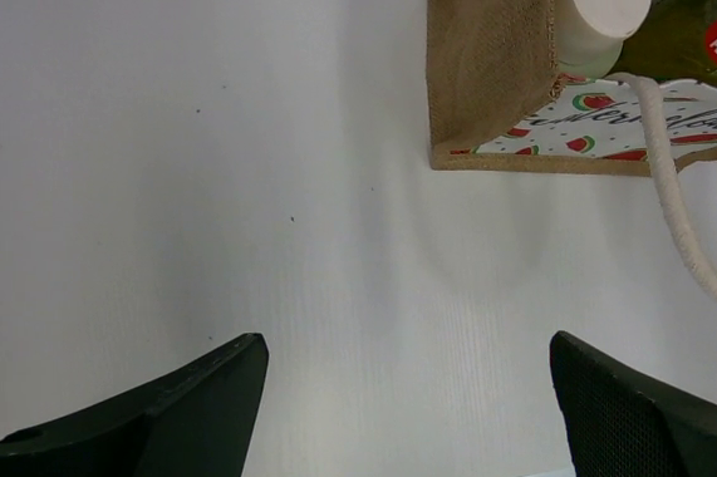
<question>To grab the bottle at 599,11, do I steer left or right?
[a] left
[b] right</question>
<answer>b</answer>
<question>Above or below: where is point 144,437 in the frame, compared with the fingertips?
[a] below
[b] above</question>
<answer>a</answer>
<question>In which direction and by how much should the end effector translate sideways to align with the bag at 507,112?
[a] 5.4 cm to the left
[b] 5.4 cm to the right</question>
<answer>b</answer>
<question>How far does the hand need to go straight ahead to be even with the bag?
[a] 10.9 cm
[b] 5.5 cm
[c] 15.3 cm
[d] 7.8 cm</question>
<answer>c</answer>
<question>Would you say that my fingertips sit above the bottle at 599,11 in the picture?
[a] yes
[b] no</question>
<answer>b</answer>
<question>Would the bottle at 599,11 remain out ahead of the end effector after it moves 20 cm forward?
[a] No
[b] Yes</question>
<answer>a</answer>
